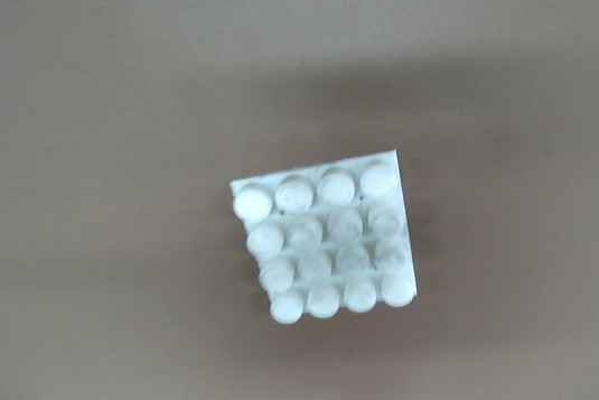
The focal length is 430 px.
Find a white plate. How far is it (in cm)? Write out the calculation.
Position in the image: (326, 239)
Edge pixels: (312, 166), (338, 309)
Size in the image = √((338 - 312)² + (309 - 166)²) = 145 px
Real size ≈ 12.1 cm
Depth = focal length × real size / size in the image = 430 × 12.1 / 145 = 35.9 cm
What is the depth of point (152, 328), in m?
0.399
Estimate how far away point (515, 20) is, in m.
0.280
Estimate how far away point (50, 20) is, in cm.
27.7
